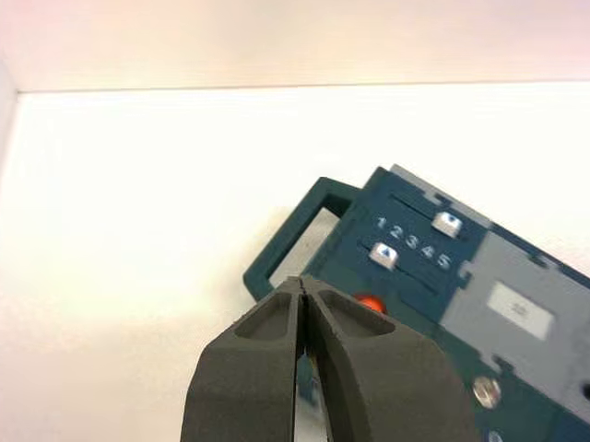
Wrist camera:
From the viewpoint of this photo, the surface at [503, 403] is 29.3 centimetres away.
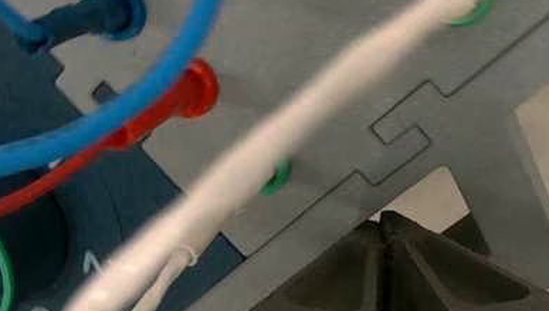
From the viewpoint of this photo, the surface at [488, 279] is 9.4 centimetres away.
